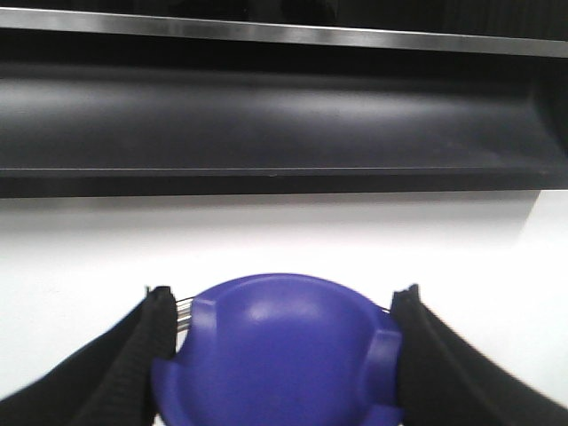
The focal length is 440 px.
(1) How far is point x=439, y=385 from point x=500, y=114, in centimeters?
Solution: 41.0 cm
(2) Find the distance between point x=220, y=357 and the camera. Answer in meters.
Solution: 0.109 m
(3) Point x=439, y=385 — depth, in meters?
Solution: 0.085 m
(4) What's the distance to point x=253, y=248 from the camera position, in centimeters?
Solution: 43.7 cm
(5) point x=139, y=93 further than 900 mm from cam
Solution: no
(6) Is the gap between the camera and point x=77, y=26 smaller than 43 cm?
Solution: yes
